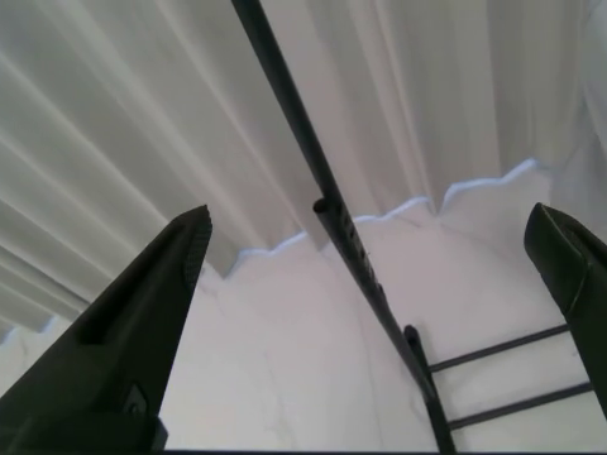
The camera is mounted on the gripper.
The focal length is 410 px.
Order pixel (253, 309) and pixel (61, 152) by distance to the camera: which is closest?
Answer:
pixel (61, 152)
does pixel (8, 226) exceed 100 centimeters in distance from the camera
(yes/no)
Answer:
yes
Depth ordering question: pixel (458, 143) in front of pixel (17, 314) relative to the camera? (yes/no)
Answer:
yes
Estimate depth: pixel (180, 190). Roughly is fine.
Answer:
130 centimeters
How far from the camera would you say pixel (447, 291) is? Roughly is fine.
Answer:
116 centimeters
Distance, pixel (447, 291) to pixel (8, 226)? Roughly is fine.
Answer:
132 centimeters
